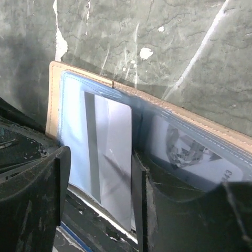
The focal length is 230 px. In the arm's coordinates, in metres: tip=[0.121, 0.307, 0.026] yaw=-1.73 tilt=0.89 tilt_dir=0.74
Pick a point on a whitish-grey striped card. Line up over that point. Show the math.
Whitish-grey striped card: pixel (107, 142)
Going straight down, the gripper lands at: (108, 149)
Error right in the image ≈ 0.000 m
Error up in the image ≈ 0.006 m
Image right, in the arm's axes = (cos(yaw), sin(yaw)) = (cos(-1.73), sin(-1.73)) = (-0.159, -0.987)
Image up, in the arm's axes = (-sin(yaw), cos(yaw)) = (0.987, -0.159)
Move = error right × image right + error up × image up = 0.000 × (-0.159, -0.987) + 0.006 × (0.987, -0.159) = (0.006, -0.001) m
Goal = tip + move = (0.121, 0.307) + (0.006, -0.001) = (0.127, 0.306) m
Distance to move = √(0.006² + (-0.001)²) = 0.006 m
Already lined up (within 0.02 m)? 0.006 < 0.02, so yes
